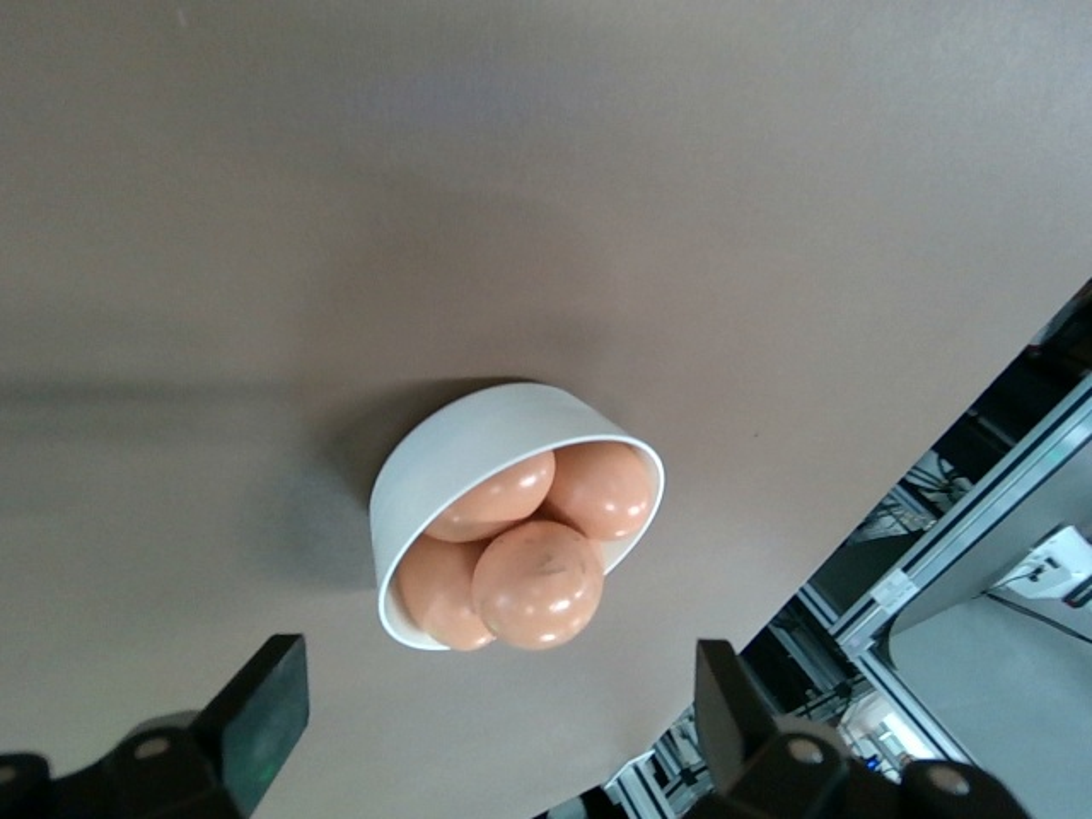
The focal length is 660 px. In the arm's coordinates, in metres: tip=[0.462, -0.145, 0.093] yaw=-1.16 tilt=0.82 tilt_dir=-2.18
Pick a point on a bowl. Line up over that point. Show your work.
Bowl: at (495, 427)
Where the gripper would land: (371, 407)
Offset right in the image ≈ 0.033 m
Offset up in the image ≈ -0.001 m
Image right, in the arm's axes = (cos(yaw), sin(yaw)) = (cos(-1.16), sin(-1.16)) = (0.399, -0.917)
Image up, in the arm's axes = (-sin(yaw), cos(yaw)) = (0.917, 0.399)
Move = offset right × image right + offset up × image up = 0.033 × (0.399, -0.917) + (-0.001) × (0.917, 0.399) = (0.012, -0.031) m
Target = tip + move = (0.462, -0.145) + (0.012, -0.031) = (0.474, -0.176) m
Distance to move = √(0.012² + (-0.031)²) = 0.033 m
Lined up already (within 0.02 m)? 0.033 ≥ 0.02, so no
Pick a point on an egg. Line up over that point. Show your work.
Egg: at (536, 589)
Where the gripper would land: (371, 407)
Offset right in the image ≈ 0.025 m
Offset up in the image ≈ -0.038 m
Image right, in the arm's axes = (cos(yaw), sin(yaw)) = (cos(-1.16), sin(-1.16)) = (0.399, -0.917)
Image up, in the arm's axes = (-sin(yaw), cos(yaw)) = (0.917, 0.399)
Move = offset right × image right + offset up × image up = 0.025 × (0.399, -0.917) + (-0.038) × (0.917, 0.399) = (-0.025, -0.038) m
Target = tip + move = (0.462, -0.145) + (-0.025, -0.038) = (0.437, -0.183) m
Distance to move = √((-0.025)² + (-0.038)²) = 0.045 m
Lined up already (within 0.02 m)? 0.045 ≥ 0.02, so no
